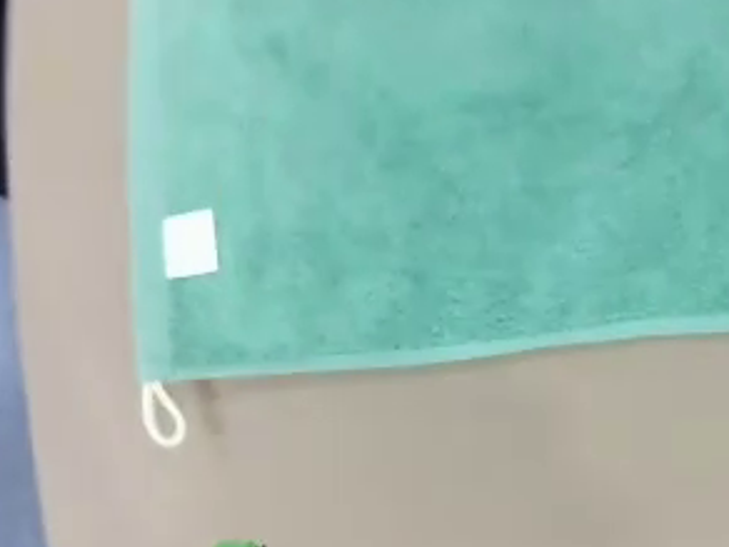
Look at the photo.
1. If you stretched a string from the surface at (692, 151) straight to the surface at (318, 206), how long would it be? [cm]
Around 17.7 cm.
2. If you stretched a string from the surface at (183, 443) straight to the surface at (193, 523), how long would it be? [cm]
Around 4.3 cm.
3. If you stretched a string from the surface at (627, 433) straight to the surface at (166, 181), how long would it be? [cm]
Around 26.7 cm.
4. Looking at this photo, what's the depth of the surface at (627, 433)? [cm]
Maybe 37.6 cm.
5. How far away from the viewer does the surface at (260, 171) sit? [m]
It's about 0.449 m away.
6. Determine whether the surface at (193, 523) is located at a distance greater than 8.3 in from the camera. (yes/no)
yes
